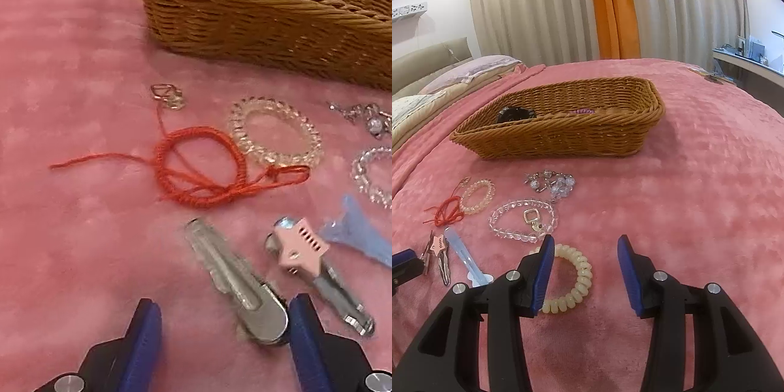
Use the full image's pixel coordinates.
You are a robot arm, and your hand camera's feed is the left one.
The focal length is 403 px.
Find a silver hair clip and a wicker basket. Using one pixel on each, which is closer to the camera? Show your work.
Silver hair clip: at (234, 279), depth ≈ 13.9 cm
Wicker basket: at (309, 31), depth ≈ 21.9 cm
Comparison: 13.9 < 21.9
Closer to the camera: silver hair clip
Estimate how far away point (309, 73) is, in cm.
25.8
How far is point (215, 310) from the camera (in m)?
0.132
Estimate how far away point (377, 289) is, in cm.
15.3
